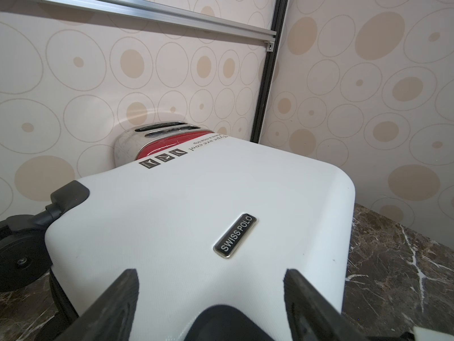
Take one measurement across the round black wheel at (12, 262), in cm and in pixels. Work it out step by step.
True size ≈ 5.0 cm
Edge pixels: (6, 236), (19, 288)
Size in pixels = √((19 − 6)² + (288 − 236)²) = 54 px
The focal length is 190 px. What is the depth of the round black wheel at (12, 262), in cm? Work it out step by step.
Depth = focal length × true size / size in pixels = 190 × 5.0 / 54 = 17.6 cm
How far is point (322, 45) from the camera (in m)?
0.635
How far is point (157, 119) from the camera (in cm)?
56.2
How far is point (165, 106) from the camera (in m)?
0.564
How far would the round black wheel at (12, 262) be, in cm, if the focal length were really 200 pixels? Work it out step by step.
Depth = focal length × true size / size in pixels = 200 × 5.0 / 54 = 18.5 cm
